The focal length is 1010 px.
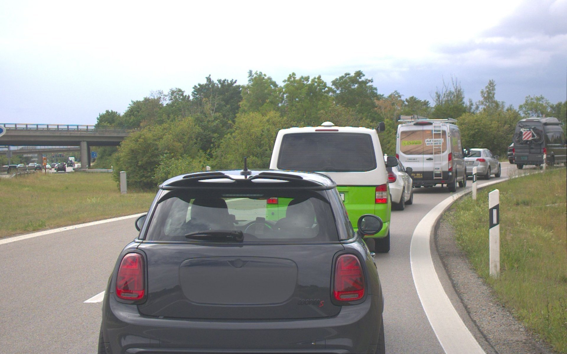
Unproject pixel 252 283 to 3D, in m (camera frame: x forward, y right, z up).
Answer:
(5.81, -0.16, -0.63)

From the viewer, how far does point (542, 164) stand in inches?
1874

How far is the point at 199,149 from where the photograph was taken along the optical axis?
227ft

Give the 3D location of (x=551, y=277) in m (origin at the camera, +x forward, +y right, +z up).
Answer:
(12.14, 3.24, -1.24)

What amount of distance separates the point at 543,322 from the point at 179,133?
59.7 meters

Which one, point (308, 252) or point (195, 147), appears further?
point (195, 147)

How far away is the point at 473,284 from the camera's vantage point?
40.7ft

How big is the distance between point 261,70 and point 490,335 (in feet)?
215

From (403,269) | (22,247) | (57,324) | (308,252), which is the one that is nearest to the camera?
(308,252)

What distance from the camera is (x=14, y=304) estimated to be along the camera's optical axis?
409 inches

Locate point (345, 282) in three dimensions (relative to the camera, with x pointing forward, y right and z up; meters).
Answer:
(5.82, 0.37, -0.63)

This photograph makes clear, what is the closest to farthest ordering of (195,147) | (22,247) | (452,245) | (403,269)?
1. (403,269)
2. (22,247)
3. (452,245)
4. (195,147)

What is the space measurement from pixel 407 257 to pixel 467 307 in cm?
477

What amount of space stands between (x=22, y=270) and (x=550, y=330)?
725cm

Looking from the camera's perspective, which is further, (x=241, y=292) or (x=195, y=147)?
(x=195, y=147)

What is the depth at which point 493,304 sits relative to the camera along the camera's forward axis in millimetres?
10726

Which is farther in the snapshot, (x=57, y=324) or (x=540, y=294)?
(x=540, y=294)

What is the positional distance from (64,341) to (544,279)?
21.2ft

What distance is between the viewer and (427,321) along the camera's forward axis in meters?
9.26

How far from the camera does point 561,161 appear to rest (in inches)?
2042

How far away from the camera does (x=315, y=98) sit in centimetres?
7335

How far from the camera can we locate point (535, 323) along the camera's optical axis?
933 centimetres

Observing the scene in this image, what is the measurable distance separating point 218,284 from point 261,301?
0.96 feet
